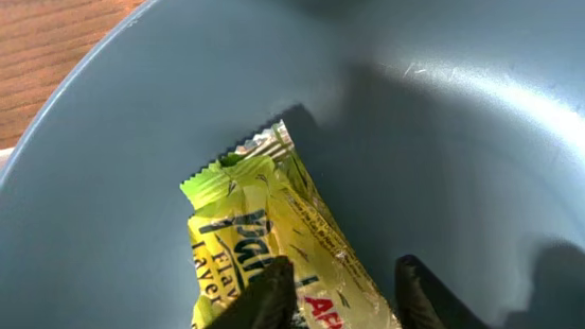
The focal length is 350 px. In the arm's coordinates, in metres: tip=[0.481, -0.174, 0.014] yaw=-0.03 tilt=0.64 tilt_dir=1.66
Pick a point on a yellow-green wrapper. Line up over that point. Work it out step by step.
Yellow-green wrapper: at (282, 237)
Where the gripper would land: (338, 273)
Gap right in the picture ≈ -0.014 m
Gap up in the picture ≈ 0.010 m
Picture right, in the arm's axes = (cos(yaw), sin(yaw)) = (cos(-0.03), sin(-0.03)) = (1.000, -0.030)
Picture up, in the arm's axes = (-sin(yaw), cos(yaw)) = (0.030, 1.000)
Move = gap right * picture right + gap up * picture up = -0.014 * (1.000, -0.030) + 0.010 * (0.030, 1.000) = (-0.014, 0.010) m
Target = tip + move = (0.481, -0.174) + (-0.014, 0.010) = (0.467, -0.164) m
Length of the move = sqrt((-0.014)^2 + 0.010^2) = 0.017 m
Lined up before moving (within 0.02 m)? 0.017 < 0.02, so yes
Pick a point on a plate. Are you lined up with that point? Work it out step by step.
Plate: at (478, 119)
Where the gripper would land: (338, 273)
Gap right in the picture ≈ 0.042 m
Gap up in the picture ≈ 0.044 m
Picture right, in the arm's axes = (cos(yaw), sin(yaw)) = (cos(-0.03), sin(-0.03)) = (1.000, -0.030)
Picture up, in the arm's axes = (-sin(yaw), cos(yaw)) = (0.030, 1.000)
Move = gap right * picture right + gap up * picture up = 0.042 * (1.000, -0.030) + 0.044 * (0.030, 1.000) = (0.043, 0.043) m
Target = tip + move = (0.481, -0.174) + (0.043, 0.043) = (0.524, -0.131) m
Length of the move = sqrt(0.043^2 + 0.043^2) = 0.061 m
Lined up (within 0.02 m)? 0.061 >= 0.02, so no
